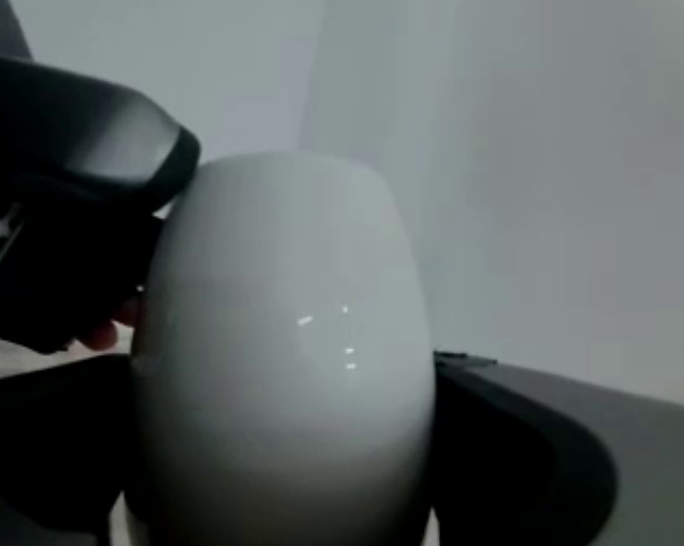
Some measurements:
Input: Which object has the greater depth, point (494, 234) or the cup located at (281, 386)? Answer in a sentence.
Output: Of point (494, 234) and the cup located at (281, 386), the one with the larger depth is point (494, 234).
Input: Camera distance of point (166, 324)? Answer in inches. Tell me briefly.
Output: The camera sees point (166, 324) at a depth of 2.9 in.
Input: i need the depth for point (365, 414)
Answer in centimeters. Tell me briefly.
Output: Along the camera's viewing axis, point (365, 414) is 7.4 cm out.
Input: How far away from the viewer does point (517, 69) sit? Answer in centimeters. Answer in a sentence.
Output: From where the picture was taken, point (517, 69) is about 49.8 cm away.
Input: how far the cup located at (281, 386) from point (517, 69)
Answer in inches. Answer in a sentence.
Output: Measured point to point, the cup located at (281, 386) and point (517, 69) are 26.4 in apart.
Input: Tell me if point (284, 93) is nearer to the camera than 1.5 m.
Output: yep
